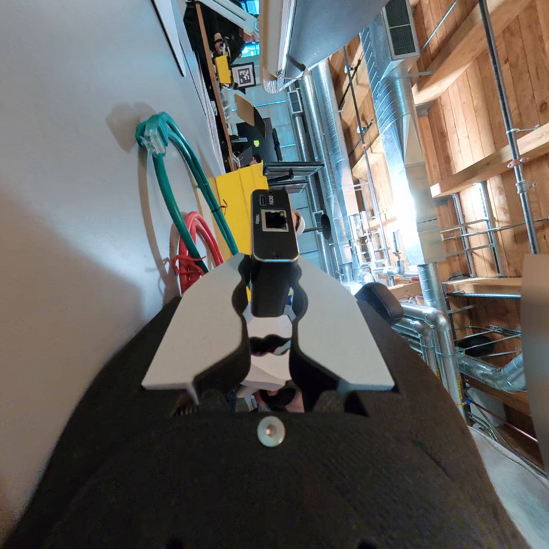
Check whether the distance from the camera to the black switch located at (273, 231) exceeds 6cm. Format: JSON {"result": true}
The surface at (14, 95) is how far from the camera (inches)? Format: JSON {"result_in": 2.4}
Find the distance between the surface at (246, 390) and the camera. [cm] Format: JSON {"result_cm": 19.2}
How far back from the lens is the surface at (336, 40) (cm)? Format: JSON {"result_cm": 38.4}
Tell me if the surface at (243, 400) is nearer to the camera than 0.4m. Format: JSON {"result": true}
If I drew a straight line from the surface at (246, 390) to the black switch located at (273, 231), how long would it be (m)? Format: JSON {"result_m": 0.143}
